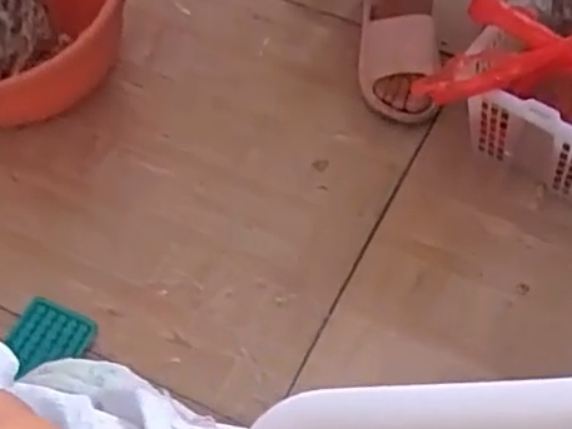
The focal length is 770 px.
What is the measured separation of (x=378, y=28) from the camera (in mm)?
1037

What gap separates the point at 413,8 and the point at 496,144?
8.67 inches

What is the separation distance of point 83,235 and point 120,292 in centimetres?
9.7

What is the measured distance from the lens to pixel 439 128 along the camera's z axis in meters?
1.026

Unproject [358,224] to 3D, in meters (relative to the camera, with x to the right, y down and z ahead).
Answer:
(0.093, 0.013, 0.989)

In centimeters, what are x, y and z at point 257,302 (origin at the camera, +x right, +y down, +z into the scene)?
(-3.5, 10.6, 93.9)

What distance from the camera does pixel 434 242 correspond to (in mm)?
1093

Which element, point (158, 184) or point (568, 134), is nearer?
point (568, 134)

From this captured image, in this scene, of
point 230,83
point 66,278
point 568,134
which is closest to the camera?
point 568,134

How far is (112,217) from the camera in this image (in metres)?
1.021

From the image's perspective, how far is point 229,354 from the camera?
921 mm

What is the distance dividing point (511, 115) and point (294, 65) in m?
0.353

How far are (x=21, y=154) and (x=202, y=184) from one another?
0.883 feet

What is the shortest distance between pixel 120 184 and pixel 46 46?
0.213m

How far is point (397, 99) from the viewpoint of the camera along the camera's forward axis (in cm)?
102.4

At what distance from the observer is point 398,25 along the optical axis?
1030 millimetres

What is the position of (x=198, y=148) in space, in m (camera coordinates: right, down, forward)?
(-0.117, -0.089, 1.061)

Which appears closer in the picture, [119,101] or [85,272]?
[85,272]

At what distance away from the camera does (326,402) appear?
225 mm

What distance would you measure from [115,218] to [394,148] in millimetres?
374

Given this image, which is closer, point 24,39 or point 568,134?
point 568,134

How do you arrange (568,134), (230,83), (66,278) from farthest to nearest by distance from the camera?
(230,83) → (66,278) → (568,134)

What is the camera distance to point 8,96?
3.696 ft
